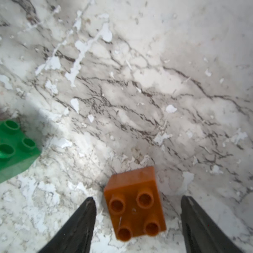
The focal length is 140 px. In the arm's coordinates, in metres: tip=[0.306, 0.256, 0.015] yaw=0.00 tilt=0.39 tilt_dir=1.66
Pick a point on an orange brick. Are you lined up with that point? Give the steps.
Orange brick: at (134, 203)
Where the gripper would land: (136, 206)
Offset right in the picture ≈ -0.001 m
Offset up in the picture ≈ 0.009 m
Picture right, in the arm's axes = (cos(yaw), sin(yaw)) = (cos(0.00), sin(0.00)) = (1.000, 0.000)
Picture up, in the arm's axes = (-sin(yaw), cos(yaw)) = (0.000, 1.000)
Move = offset right · picture right + offset up · picture up = -0.001 · (1.000, 0.000) + 0.009 · (0.000, 1.000) = (-0.001, 0.009) m
Goal = tip + move = (0.306, 0.256) + (-0.001, 0.009) = (0.305, 0.265) m
Distance to move = √((-0.001)² + 0.009²) = 0.009 m
Lined up (within 0.02 m)? 0.009 < 0.02, so yes
